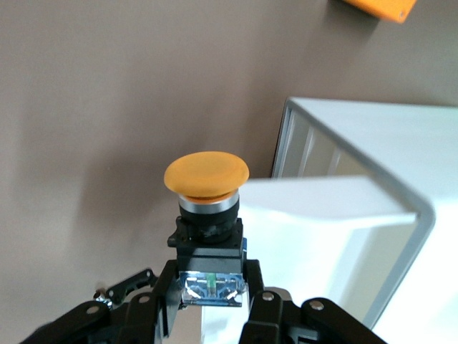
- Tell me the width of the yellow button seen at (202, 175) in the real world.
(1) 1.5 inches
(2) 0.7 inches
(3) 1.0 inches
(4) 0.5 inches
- 1
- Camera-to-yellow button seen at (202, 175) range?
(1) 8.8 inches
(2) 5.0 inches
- 2
